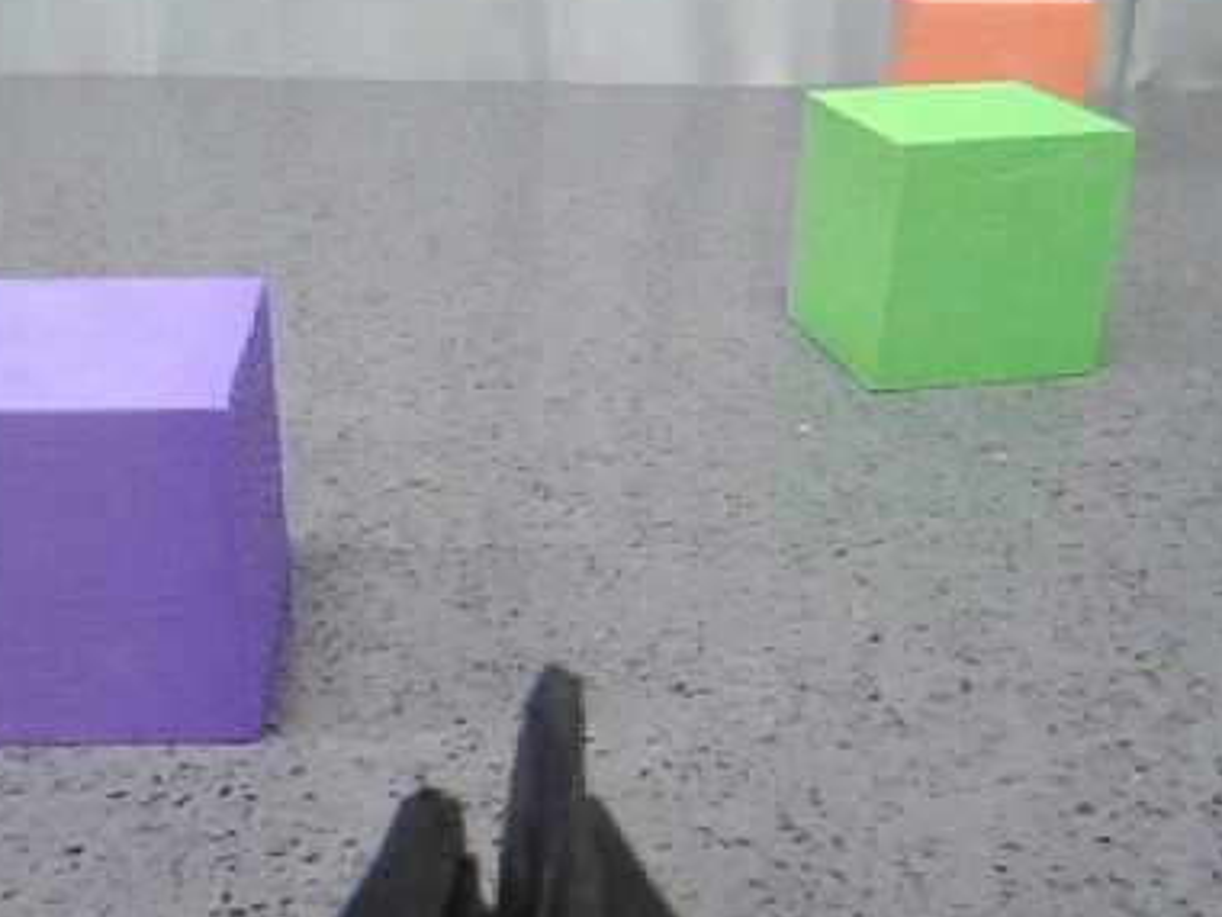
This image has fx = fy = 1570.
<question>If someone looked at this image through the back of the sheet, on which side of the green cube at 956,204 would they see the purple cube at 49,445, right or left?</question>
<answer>right</answer>
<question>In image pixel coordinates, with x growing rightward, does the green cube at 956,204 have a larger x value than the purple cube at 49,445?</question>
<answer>yes</answer>
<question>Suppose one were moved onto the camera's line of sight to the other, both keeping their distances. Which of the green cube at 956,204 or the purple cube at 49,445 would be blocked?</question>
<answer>the green cube</answer>
